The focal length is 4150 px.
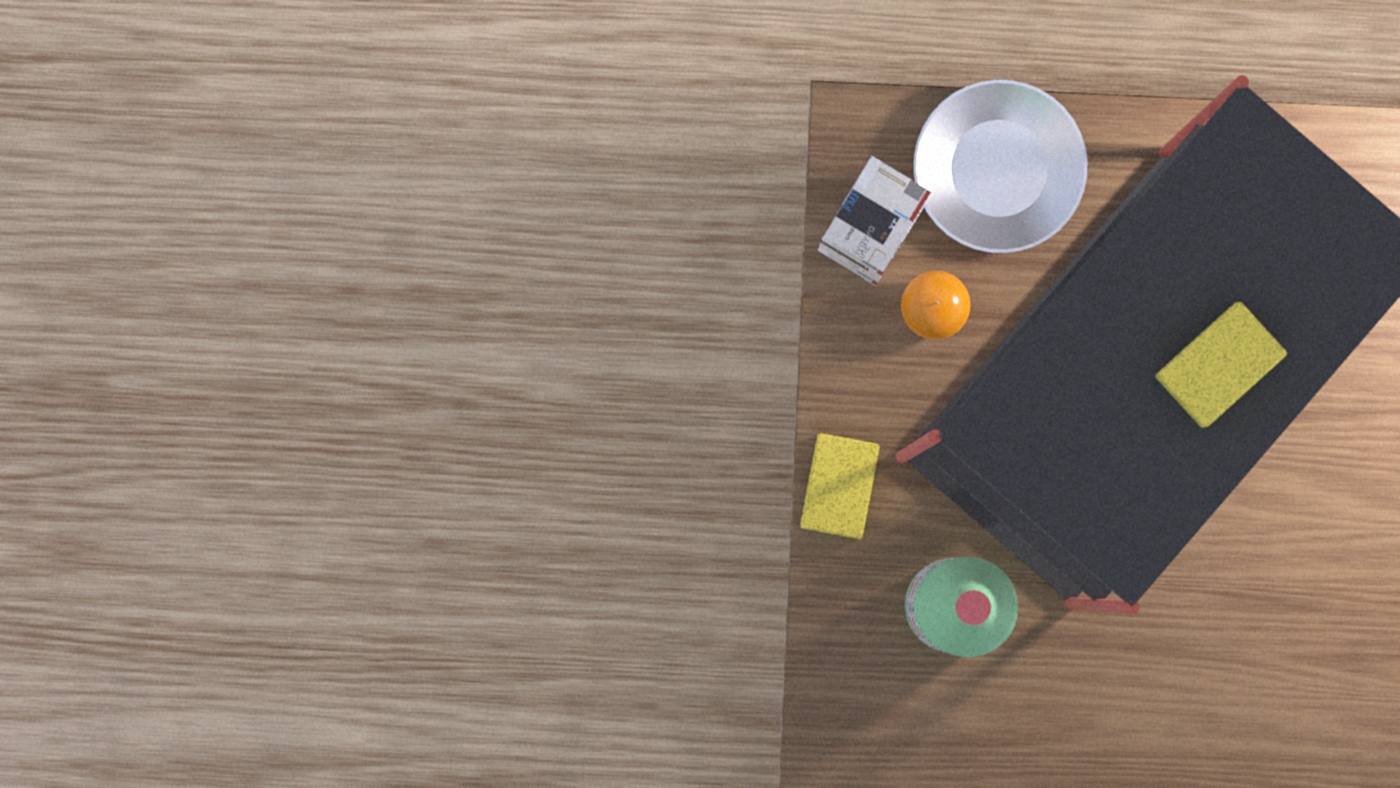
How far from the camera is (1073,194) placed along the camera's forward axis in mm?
3877

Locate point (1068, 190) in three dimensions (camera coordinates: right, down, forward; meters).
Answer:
(0.345, -0.190, 3.881)

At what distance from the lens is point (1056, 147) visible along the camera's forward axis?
3890 mm

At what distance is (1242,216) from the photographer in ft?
10.952

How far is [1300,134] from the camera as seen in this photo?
3341 mm

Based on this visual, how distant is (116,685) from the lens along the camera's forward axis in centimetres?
452.1

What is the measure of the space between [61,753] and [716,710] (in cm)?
71.5

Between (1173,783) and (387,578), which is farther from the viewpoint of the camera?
(387,578)

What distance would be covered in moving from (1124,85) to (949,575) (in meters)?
1.076

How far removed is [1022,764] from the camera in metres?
3.874

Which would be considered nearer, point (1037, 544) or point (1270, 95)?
point (1037, 544)

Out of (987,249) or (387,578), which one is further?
(387,578)

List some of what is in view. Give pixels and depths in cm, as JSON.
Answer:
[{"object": "plate", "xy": [1001, 166], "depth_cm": 389.5}, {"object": "bottle", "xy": [962, 606], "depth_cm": 357.0}]

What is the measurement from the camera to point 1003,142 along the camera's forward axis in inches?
153.39

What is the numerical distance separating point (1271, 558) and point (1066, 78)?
0.845 meters

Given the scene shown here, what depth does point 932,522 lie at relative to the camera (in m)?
3.884

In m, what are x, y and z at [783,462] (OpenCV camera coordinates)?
(0.091, 0.075, 4.532)

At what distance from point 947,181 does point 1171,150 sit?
0.214 metres
